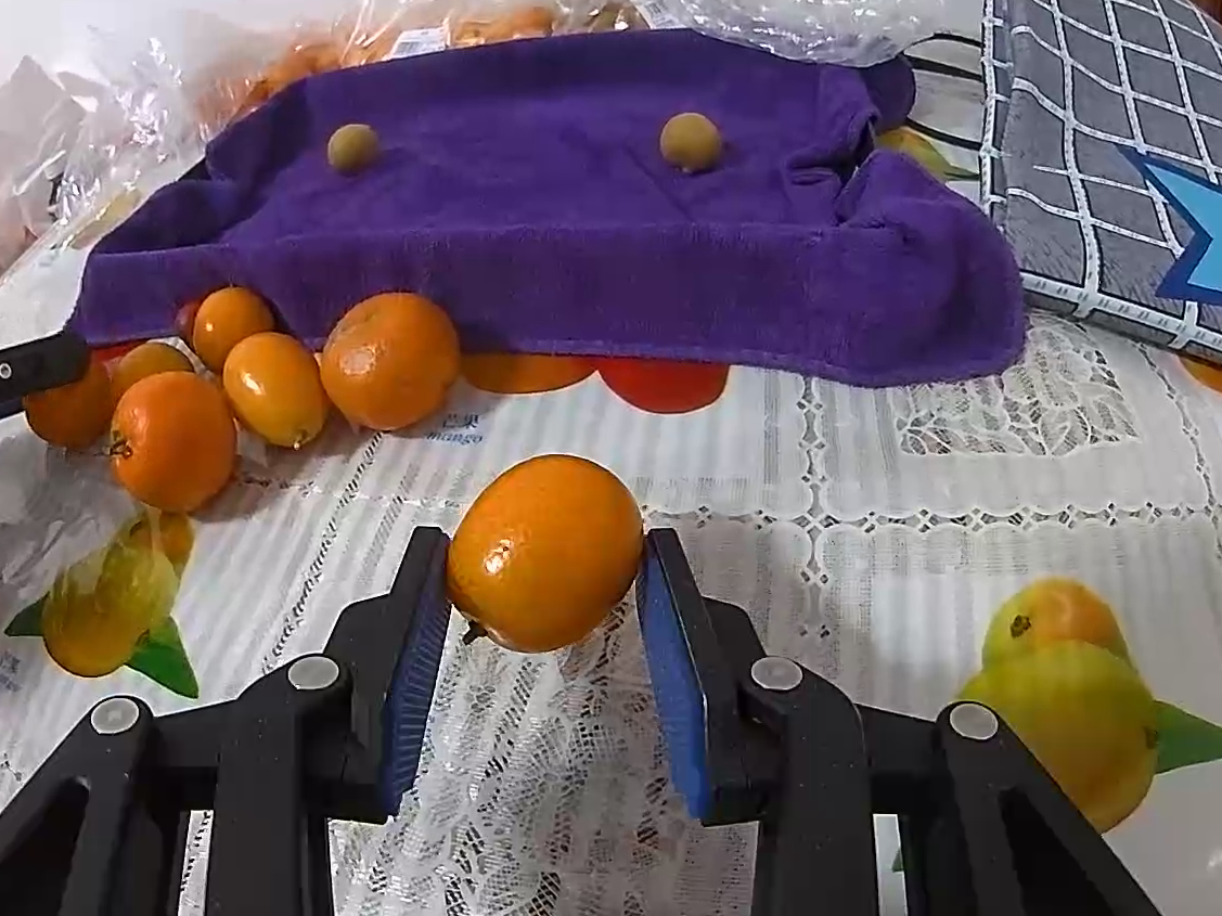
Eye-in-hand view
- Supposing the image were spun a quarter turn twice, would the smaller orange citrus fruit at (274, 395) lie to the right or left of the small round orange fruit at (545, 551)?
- Right.
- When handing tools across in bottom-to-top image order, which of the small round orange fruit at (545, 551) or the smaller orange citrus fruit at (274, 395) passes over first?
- The small round orange fruit.
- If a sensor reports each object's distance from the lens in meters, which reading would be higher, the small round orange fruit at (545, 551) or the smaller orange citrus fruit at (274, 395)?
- The smaller orange citrus fruit.
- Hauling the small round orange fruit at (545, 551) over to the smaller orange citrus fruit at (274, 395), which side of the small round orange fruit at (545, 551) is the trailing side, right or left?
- Right.
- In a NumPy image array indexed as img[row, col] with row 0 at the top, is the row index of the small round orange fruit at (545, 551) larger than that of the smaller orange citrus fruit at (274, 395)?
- Yes.
